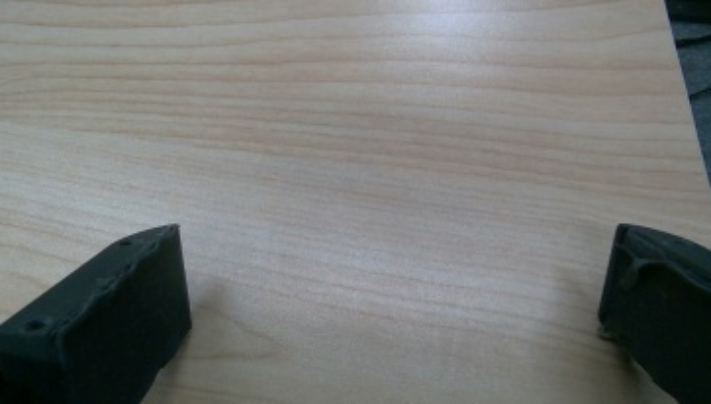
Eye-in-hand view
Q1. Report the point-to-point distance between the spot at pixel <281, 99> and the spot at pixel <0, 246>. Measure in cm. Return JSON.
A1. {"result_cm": 8.0}

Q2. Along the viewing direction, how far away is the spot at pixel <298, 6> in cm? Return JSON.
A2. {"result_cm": 14.4}

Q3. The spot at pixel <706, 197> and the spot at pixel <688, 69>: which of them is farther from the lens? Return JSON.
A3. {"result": "spot at pixel <688, 69>"}

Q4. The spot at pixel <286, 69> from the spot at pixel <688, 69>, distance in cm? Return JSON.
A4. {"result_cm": 124.8}

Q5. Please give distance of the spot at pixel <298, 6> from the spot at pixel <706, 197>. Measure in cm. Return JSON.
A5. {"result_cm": 13.2}

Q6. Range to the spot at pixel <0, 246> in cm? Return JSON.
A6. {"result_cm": 10.4}

